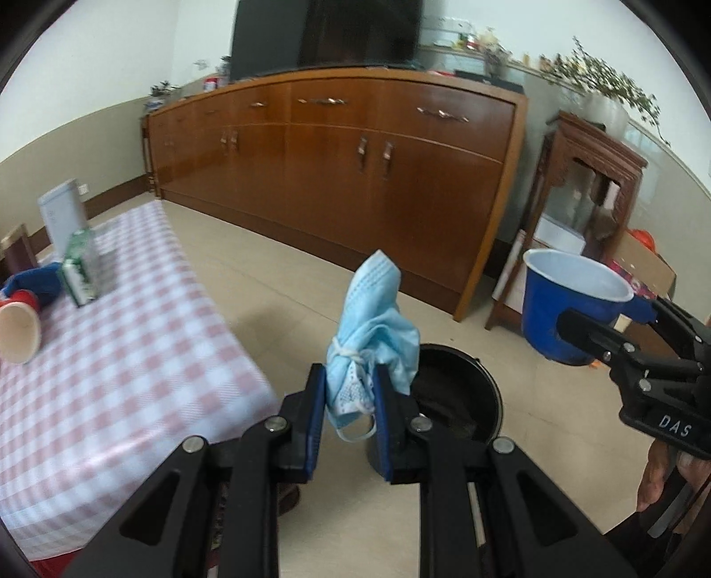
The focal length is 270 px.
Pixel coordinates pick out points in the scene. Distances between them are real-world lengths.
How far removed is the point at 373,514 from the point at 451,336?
0.603 metres

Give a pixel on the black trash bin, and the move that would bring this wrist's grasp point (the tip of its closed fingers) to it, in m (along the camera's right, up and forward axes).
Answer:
(471, 400), offset (0.252, -0.164, 0.356)

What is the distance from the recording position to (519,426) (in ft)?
1.933

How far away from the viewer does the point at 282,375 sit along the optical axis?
0.693m

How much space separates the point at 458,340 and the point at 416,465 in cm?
85.2

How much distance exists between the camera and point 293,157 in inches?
36.20

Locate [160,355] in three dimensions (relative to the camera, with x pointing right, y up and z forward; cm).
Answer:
(-14.5, -4.0, 17.1)

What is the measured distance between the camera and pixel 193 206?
1511 mm

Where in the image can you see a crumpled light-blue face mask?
[371,329]

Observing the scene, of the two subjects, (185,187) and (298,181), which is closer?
(298,181)

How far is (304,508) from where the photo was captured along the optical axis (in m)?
0.435

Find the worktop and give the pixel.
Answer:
(115,356)

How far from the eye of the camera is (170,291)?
0.228 metres

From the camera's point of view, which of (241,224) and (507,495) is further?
(241,224)

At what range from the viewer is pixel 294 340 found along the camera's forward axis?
790 mm

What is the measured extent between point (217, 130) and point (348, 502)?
1.537m

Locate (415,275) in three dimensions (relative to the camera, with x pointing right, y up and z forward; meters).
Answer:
(0.238, 0.096, 0.925)

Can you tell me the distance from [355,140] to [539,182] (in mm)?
680

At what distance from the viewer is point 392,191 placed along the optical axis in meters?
0.799

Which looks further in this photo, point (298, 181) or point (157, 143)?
point (157, 143)
